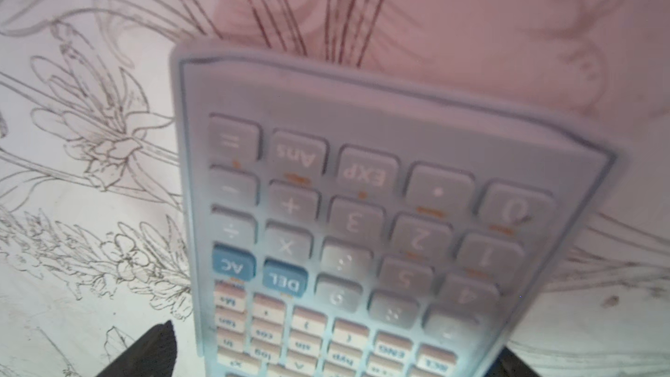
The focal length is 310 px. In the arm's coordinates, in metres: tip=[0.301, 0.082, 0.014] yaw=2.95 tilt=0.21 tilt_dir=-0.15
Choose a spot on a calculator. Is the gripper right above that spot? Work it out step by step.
Calculator: at (361, 362)
Where the gripper would land: (315, 347)
Offset right in the picture ~ 0.015 m
Offset up in the picture ~ 0.009 m (measured in the arm's xy plane; from this camera angle, the point appears below the landing spot)
Picture right, in the arm's axes = (cos(yaw), sin(yaw)) = (cos(2.95), sin(2.95)) = (-0.982, 0.190)
Picture up, in the arm's axes = (-sin(yaw), cos(yaw)) = (-0.190, -0.982)
Move = offset right * picture right + offset up * picture up = 0.015 * (-0.982, 0.190) + 0.009 * (-0.190, -0.982) = (-0.016, -0.006) m
New position = tip + move = (0.301, 0.082) + (-0.016, -0.006) = (0.285, 0.076) m
Distance to move = sqrt((-0.016)**2 + (-0.006)**2) = 0.017 m
Lined up (within 0.02 m)? 0.017 < 0.02, so yes
